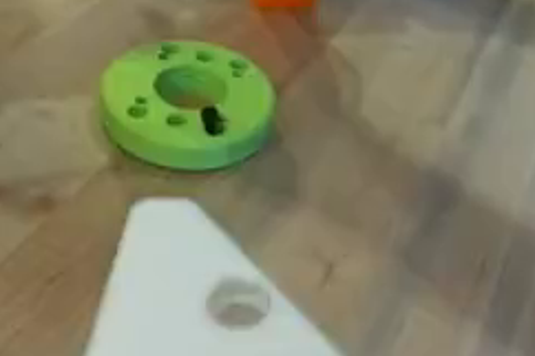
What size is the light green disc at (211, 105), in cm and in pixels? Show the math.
Actual size ≈ 8.7 cm
Opposite edges: (100, 105), (275, 105)
Size in pixels = 275 - 100 = 175 px
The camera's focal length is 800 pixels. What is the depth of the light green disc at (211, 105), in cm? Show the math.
Distance from the camera = focal length · actual size / size in pixels = 800 · 8.7 / 175 = 39.8 cm
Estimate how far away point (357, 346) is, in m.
0.34
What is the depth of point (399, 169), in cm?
43.2
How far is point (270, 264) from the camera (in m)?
0.36
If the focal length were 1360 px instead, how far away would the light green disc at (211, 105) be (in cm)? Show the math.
Distance from the camera = focal length · actual size / size in pixels = 1360 · 8.7 / 175 = 67.6 cm
